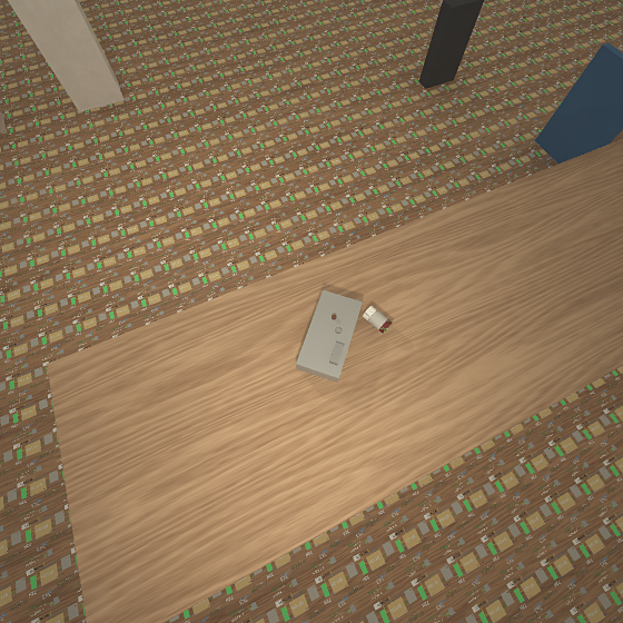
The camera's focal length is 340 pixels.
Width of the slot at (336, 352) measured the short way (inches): 0.7
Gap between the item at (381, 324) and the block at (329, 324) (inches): 0.4
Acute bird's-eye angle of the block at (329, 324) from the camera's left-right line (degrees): 71
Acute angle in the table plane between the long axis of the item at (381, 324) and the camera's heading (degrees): 48
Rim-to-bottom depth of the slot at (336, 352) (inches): 0.3
